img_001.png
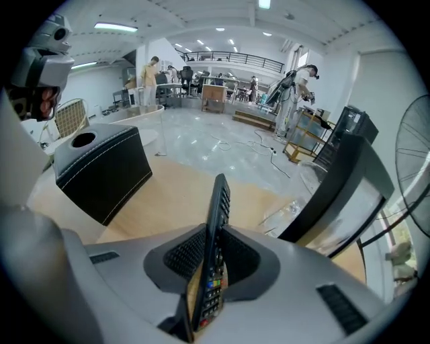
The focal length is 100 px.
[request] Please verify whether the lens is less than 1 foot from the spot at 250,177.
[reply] nope
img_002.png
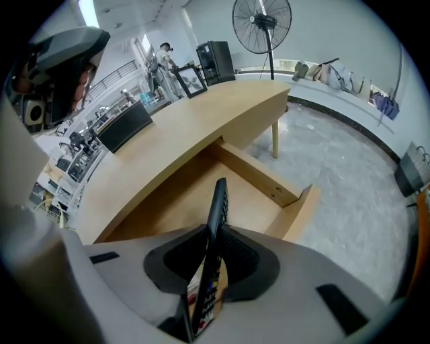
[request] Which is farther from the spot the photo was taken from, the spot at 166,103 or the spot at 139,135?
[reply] spot at 166,103
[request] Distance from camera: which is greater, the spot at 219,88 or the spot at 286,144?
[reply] spot at 286,144
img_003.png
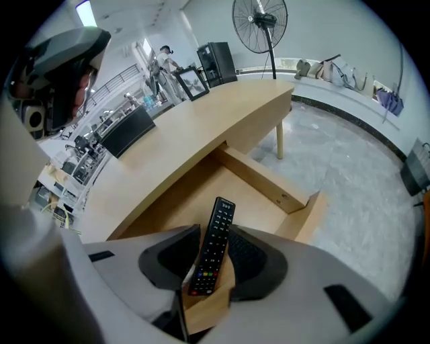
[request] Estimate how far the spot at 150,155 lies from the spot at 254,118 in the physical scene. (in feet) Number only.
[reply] 0.7
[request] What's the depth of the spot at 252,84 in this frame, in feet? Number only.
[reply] 1.1
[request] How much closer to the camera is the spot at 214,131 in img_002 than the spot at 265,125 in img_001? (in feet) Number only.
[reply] 7.0
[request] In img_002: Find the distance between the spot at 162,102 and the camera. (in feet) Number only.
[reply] 9.1
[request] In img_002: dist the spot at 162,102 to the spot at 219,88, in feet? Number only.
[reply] 11.8
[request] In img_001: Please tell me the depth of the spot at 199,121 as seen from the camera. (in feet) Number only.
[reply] 6.5
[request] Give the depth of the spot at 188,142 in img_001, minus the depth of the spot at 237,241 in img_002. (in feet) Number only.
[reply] 3.9
